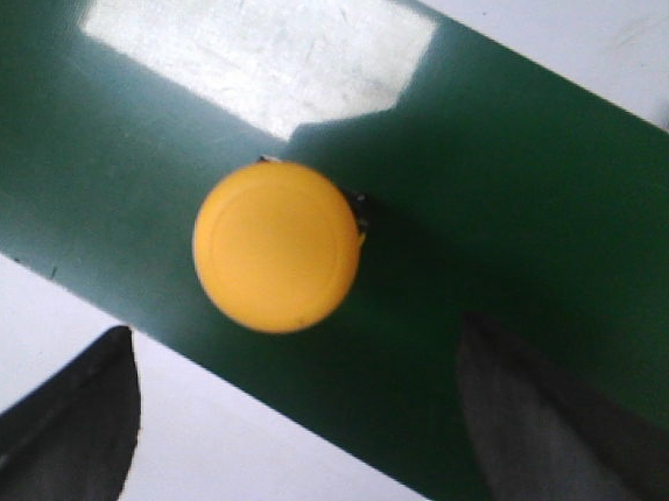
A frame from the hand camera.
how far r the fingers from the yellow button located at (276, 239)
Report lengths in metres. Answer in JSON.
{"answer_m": 0.026}
